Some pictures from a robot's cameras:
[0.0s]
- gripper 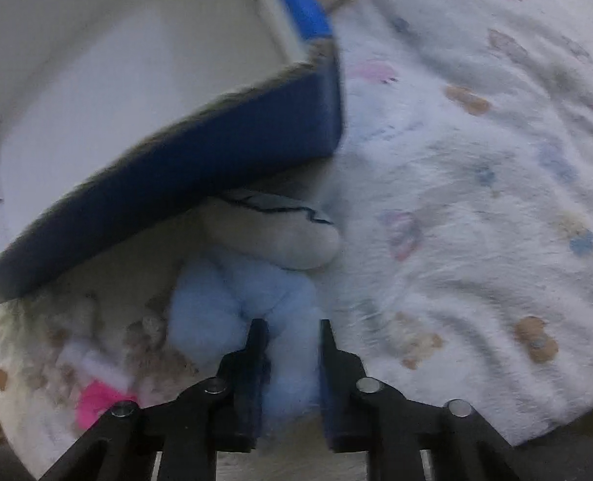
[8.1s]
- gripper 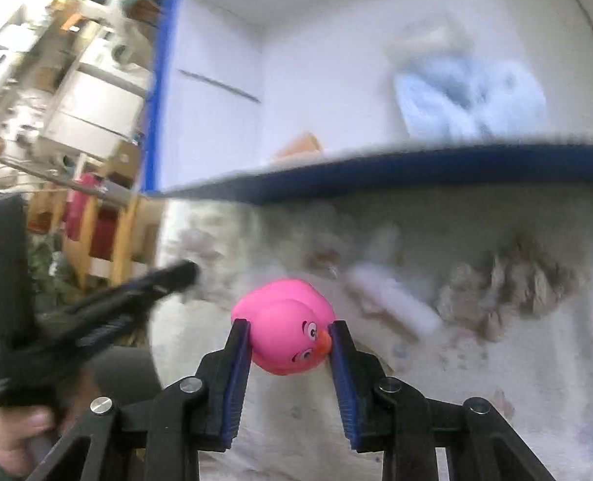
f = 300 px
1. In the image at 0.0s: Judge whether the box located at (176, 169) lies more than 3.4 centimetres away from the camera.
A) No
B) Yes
B)
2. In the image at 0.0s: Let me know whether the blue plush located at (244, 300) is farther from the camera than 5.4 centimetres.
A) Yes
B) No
A)
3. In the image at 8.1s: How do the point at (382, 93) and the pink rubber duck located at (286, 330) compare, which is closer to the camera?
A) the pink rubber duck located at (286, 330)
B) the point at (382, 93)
A)
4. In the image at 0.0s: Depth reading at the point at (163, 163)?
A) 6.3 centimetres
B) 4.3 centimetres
A)
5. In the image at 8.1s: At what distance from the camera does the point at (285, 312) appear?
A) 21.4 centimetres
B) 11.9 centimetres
B)
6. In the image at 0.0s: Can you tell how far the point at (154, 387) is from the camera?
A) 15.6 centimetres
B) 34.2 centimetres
A)
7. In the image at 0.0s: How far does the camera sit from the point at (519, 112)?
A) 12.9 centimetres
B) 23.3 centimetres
A)
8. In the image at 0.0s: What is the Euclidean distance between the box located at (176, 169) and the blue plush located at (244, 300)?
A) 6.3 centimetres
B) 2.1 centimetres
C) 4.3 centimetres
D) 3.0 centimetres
A)
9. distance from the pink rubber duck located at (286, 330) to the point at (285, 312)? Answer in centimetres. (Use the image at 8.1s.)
0.8 centimetres
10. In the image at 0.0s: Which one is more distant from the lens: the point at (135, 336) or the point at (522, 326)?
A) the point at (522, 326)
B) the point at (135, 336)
B)
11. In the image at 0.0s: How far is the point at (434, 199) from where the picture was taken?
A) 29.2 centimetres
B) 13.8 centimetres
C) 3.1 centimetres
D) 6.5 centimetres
B)
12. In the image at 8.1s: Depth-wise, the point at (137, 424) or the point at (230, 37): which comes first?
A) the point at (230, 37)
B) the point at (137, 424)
B)
